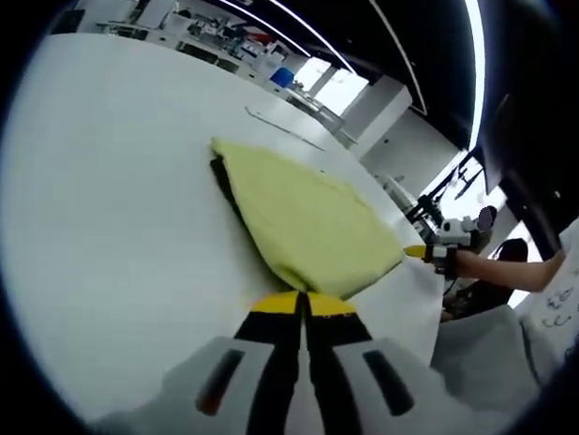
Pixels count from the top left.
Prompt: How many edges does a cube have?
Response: Twelve

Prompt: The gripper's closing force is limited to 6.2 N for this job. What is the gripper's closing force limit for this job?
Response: 6.2 N

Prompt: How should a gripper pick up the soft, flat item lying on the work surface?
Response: Pinch it gently by an edge or corner and lift slowly so it doesn't bunch up.

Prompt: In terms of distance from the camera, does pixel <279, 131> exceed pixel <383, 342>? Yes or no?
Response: Yes

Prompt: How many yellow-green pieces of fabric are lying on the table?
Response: One

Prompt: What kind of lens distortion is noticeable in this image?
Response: Wide-angle fisheye distortion

